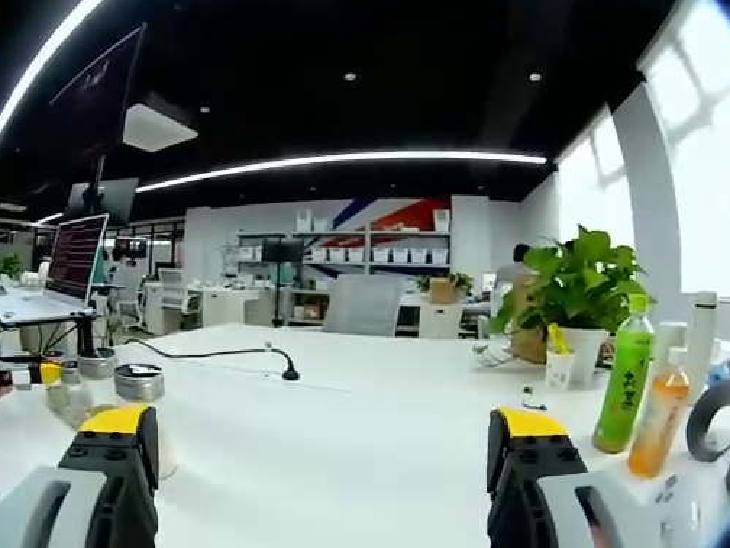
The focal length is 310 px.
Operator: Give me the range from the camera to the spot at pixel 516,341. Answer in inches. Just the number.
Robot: 34.1
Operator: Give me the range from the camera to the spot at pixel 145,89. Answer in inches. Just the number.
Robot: 72.7
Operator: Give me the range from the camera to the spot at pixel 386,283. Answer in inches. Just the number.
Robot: 63.7
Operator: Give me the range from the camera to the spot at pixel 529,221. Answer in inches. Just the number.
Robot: 186.8
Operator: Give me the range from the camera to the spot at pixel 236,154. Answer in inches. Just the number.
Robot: 145.2
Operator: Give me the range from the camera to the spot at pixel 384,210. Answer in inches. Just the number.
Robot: 211.1
